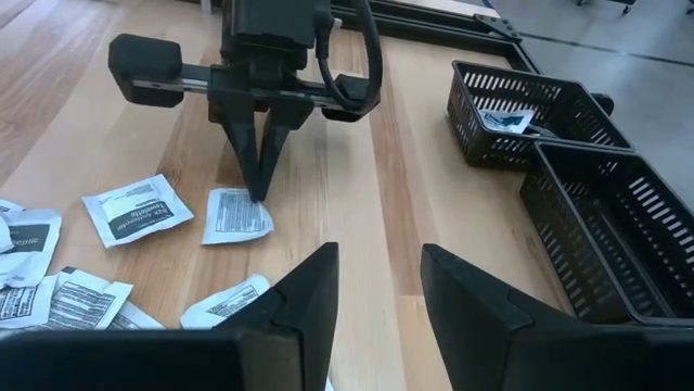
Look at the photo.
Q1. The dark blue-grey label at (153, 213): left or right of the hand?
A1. left

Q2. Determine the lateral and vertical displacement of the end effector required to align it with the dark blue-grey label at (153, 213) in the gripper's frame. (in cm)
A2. 14.2 cm left and 3.8 cm down

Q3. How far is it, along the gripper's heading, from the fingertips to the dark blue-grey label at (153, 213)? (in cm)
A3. about 12.2 cm

